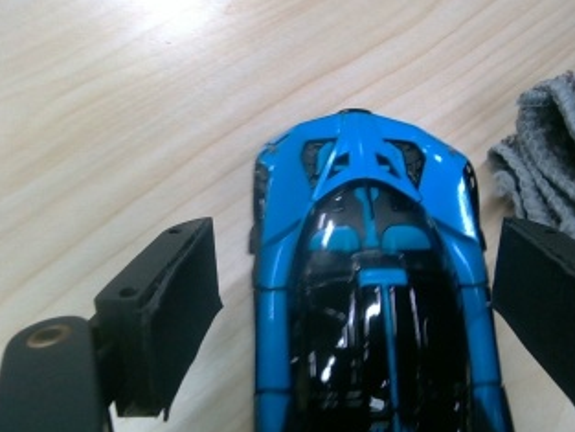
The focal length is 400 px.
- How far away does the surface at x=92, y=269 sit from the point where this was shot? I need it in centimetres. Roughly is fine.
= 13
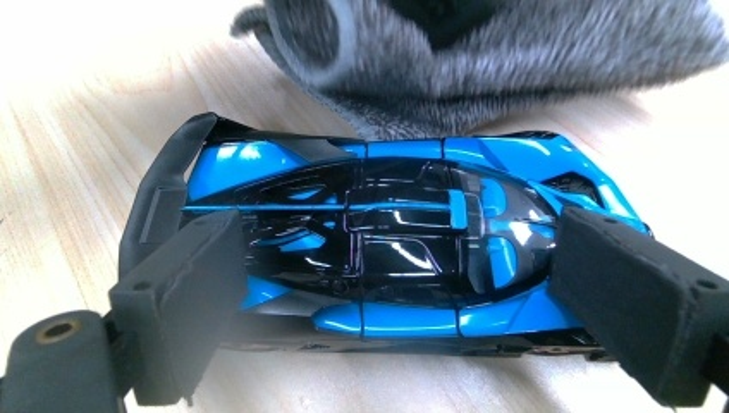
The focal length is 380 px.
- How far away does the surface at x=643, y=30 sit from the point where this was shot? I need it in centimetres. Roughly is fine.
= 12
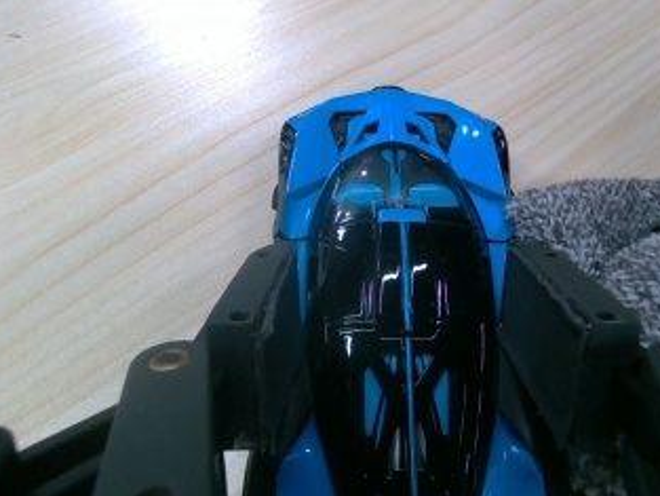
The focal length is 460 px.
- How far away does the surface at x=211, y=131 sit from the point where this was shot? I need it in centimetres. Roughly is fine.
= 17
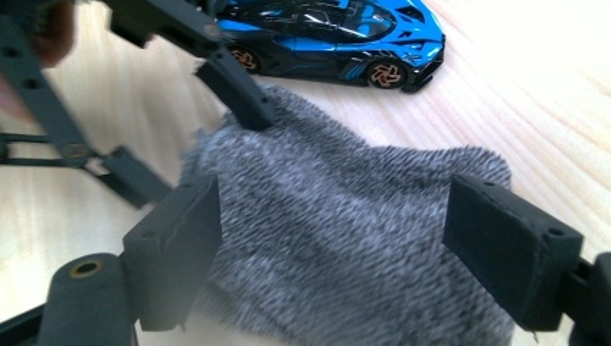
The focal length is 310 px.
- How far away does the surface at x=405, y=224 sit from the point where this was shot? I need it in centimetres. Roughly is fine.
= 11
